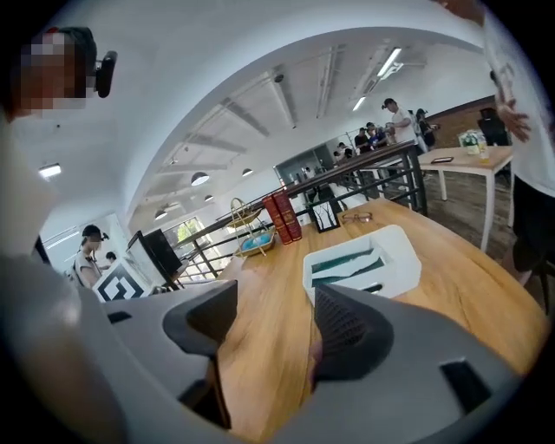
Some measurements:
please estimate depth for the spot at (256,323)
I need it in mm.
~305 millimetres
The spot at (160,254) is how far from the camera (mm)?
~986 millimetres
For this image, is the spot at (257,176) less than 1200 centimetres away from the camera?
yes
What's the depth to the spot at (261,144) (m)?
~5.166 metres
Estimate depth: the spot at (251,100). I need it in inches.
~111.8 inches
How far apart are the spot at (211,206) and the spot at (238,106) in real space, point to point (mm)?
~4430 millimetres
